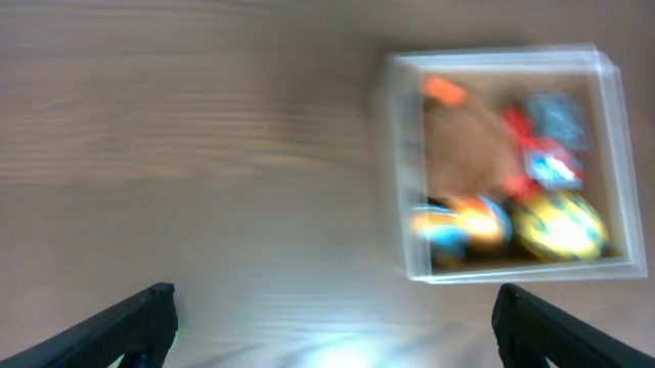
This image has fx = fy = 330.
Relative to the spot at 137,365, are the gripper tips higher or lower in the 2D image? higher
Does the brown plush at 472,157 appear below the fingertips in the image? no
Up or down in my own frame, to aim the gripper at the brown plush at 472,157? down
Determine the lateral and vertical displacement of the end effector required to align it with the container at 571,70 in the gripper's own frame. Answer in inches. 8.6 right; 1.4 up
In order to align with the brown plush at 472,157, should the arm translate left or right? right
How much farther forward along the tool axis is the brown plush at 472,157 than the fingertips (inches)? 8.0
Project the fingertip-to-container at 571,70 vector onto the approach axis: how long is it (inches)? 9.5
